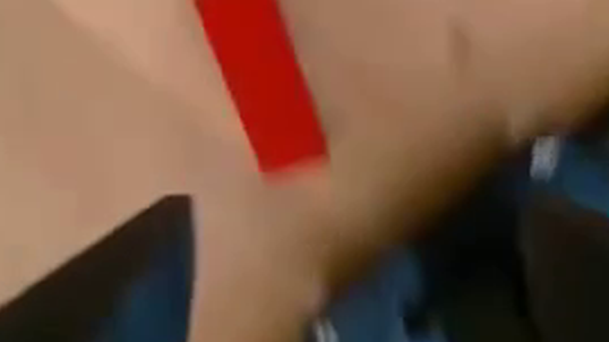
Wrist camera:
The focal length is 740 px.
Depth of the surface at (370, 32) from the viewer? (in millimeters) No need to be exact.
243
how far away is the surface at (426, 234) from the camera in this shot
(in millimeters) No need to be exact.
275
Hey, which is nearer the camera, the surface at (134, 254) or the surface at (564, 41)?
surface at (134, 254)
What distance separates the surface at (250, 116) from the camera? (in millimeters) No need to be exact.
246
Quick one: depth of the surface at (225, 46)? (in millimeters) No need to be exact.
235
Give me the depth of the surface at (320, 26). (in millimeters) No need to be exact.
241
